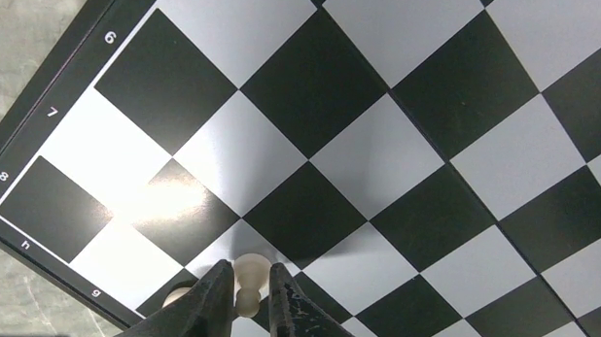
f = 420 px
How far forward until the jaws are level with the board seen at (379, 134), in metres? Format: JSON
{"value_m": 0.024}
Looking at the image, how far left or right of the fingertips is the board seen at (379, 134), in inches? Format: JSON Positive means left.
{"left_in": -1.6}
